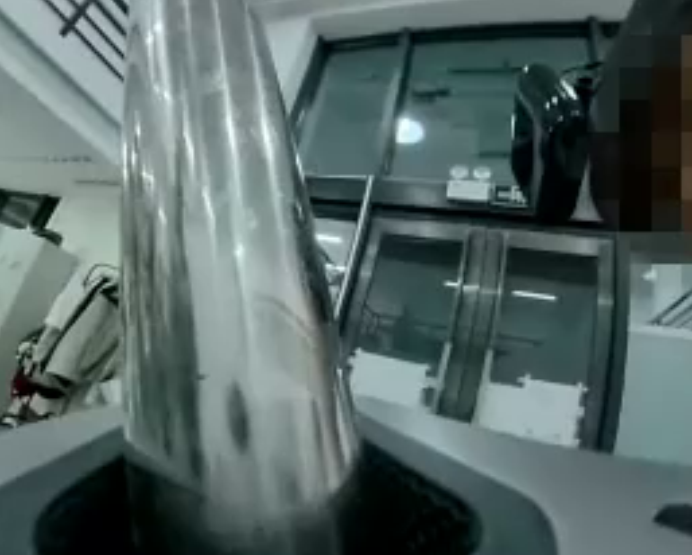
**Question:** how far is it the spot at pixel (456, 119) to the spot at pixel (456, 356)
I need it in m.
**Answer:** 1.91 m.

**Question:** How distant is the spot at pixel (502, 222) from the spot at pixel (52, 68)? I need it in m.
**Answer:** 3.43 m.

**Question:** Camera-wise, the spot at pixel (456, 356) or the spot at pixel (456, 119), which is closer?
**Answer:** The spot at pixel (456, 356).

**Question:** How far does the camera sit from the spot at pixel (502, 222)? I need it in m.
**Answer:** 2.75 m.

**Question:** Let me know how far beyond the spot at pixel (52, 68) the spot at pixel (362, 157) sits along the viewing direction. I need it in m.
**Answer:** 1.18 m.

**Question:** So how far away from us is the spot at pixel (340, 243) in this picture? I need it in m.
**Answer:** 3.13 m.

**Question:** Could you work out the distance between the spot at pixel (362, 157) and the spot at pixel (432, 198)? I need it in m.
**Answer:** 0.83 m.

**Question:** What's the depth of the spot at pixel (432, 198) in this frame? I need it in m.
**Answer:** 2.89 m.

